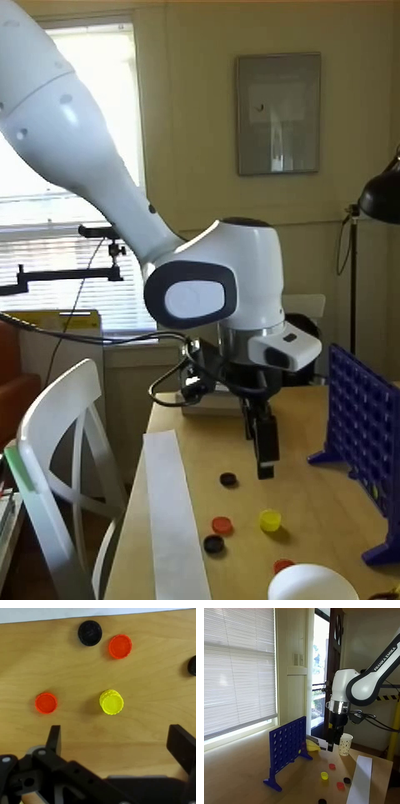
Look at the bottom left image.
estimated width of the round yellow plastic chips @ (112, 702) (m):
0.033
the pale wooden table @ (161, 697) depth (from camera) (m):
0.314
